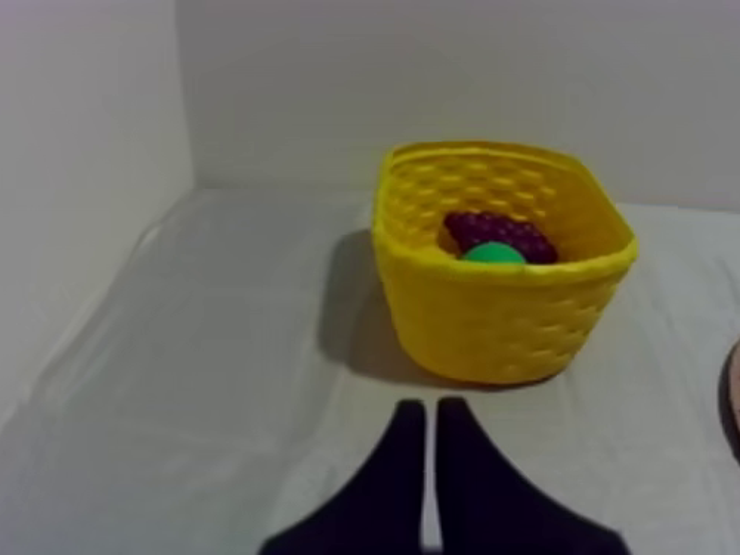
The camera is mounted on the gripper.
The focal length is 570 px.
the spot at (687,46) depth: 0.548 m
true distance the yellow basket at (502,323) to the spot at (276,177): 0.447 m
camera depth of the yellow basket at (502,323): 0.363 m
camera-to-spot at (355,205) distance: 0.669 m
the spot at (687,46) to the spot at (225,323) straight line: 0.585 m
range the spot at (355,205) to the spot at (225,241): 0.157 m
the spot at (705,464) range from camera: 0.325 m
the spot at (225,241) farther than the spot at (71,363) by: 0.162 m
